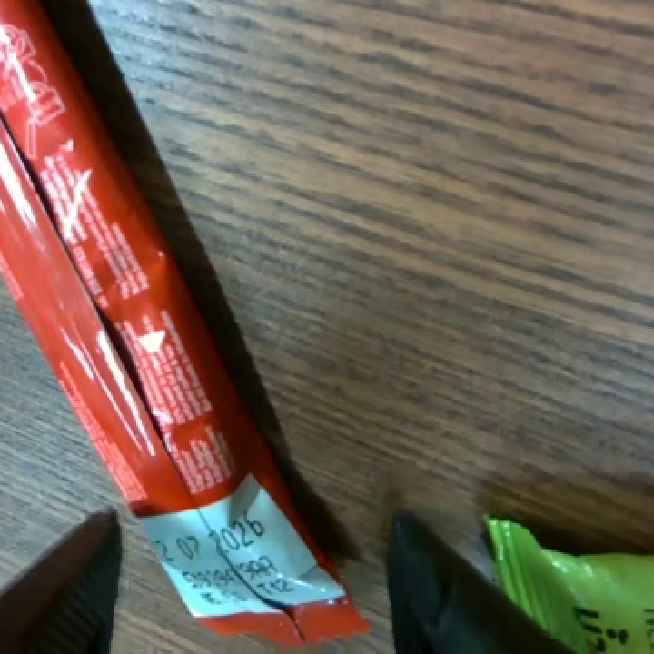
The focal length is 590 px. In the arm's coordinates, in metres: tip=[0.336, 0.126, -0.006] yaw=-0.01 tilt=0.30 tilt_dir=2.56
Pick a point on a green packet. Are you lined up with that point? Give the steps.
Green packet: pixel (640, 585)
Spot straight below the gripper: (253, 541)
Gap right in the image ≈ 0.051 m
Gap up in the image ≈ 0.010 m, after correcting for the viewing angle (in raw pixels, the point is below the landing spot)
Image right, in the arm's axes = (cos(yaw), sin(yaw)) = (cos(-0.01), sin(-0.01)) = (1.000, -0.010)
Image up, in the arm's axes = (-sin(yaw), cos(yaw)) = (0.010, 1.000)
Move = gap right × image right + gap up × image up = 0.051 × (1.000, -0.010) + 0.010 × (0.010, 1.000) = (0.051, 0.009) m
New position = tip + move = (0.336, 0.126) + (0.051, 0.009) = (0.387, 0.135) m
Length of the move = √(0.051² + 0.009²) = 0.052 m
Lined up (within 0.02 m)? 0.052 ≥ 0.02, so no
